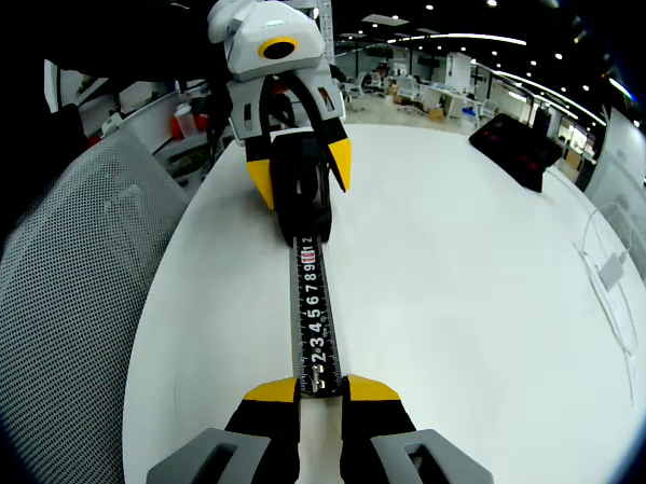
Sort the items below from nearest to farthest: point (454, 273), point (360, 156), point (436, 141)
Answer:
point (454, 273), point (360, 156), point (436, 141)

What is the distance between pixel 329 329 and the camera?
13.5 cm

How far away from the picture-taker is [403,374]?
0.397 ft

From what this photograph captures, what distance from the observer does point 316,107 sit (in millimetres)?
179

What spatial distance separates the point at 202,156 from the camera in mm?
1411

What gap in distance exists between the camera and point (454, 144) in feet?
1.434

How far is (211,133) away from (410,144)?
0.998m

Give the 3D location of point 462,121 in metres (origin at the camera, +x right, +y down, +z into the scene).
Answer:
(2.408, -2.179, 3.049)

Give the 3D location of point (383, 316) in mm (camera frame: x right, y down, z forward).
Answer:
(44, 53, 154)

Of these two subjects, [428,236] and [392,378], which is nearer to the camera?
[392,378]

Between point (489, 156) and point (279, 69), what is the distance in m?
0.479

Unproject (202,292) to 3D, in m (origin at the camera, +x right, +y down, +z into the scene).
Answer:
(-0.105, 0.042, 0.176)

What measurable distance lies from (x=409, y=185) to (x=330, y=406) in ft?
0.878

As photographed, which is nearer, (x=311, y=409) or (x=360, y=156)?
(x=311, y=409)

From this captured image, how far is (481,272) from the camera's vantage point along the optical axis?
0.176 meters

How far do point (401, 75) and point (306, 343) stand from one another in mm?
4386

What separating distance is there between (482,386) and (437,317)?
65 mm

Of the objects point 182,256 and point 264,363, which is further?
point 182,256

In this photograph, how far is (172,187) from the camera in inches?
11.11

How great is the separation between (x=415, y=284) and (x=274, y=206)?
5.64 inches

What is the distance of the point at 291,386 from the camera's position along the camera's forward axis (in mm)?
84

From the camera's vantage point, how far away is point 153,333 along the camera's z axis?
0.471 ft

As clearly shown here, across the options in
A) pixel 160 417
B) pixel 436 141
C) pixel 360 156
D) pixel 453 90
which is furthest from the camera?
pixel 453 90
